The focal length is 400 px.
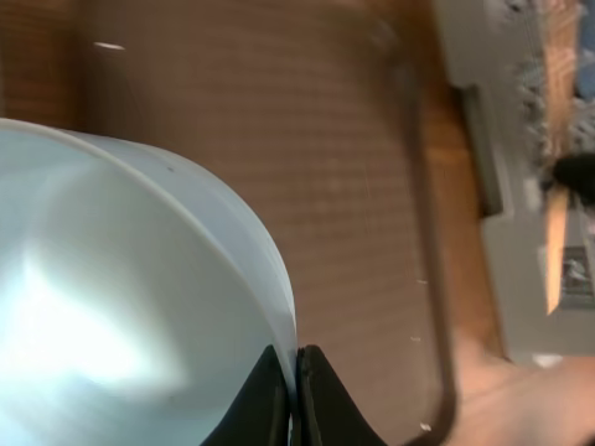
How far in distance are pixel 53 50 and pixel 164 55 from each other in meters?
0.068

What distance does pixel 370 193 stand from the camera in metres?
0.369

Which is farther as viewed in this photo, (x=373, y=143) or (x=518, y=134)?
(x=518, y=134)

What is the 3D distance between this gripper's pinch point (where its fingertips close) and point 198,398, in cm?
4.6

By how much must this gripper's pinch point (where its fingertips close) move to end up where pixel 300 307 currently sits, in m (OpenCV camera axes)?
(0.005, 0.032, 0.220)

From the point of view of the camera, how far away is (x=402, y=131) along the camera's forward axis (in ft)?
1.319

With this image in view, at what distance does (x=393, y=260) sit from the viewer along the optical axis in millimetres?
375

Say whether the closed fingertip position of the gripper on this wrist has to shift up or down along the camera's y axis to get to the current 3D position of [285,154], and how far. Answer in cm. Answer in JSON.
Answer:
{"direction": "up", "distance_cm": 8.9}

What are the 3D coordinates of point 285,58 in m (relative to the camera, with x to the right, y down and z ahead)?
(-0.010, -0.137, 0.335)

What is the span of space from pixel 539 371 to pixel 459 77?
361 millimetres

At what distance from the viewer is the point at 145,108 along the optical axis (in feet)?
0.879

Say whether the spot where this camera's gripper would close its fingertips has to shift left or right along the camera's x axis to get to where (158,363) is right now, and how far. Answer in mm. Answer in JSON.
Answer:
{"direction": "left", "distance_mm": 41}

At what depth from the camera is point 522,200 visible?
416mm

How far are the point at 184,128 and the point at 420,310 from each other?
0.270 m

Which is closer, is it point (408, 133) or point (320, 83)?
point (320, 83)

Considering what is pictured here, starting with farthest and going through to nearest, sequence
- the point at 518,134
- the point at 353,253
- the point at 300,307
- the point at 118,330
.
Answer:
1. the point at 518,134
2. the point at 353,253
3. the point at 300,307
4. the point at 118,330

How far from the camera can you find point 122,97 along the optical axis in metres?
0.260

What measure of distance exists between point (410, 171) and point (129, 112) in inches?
10.37

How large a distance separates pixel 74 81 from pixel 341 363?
281 millimetres

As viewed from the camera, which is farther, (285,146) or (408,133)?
(408,133)

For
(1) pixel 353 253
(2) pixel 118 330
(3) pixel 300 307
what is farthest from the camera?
(1) pixel 353 253

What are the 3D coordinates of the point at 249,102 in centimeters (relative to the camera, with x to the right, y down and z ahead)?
(-3.7, -9.4, 31.2)

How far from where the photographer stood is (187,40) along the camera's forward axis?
290 mm

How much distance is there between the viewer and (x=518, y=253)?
427 mm

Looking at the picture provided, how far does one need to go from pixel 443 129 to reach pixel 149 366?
404 mm

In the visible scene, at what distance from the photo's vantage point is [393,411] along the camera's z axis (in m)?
0.354

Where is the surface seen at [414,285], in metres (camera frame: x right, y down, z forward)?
(0.111, 0.060, 0.386)
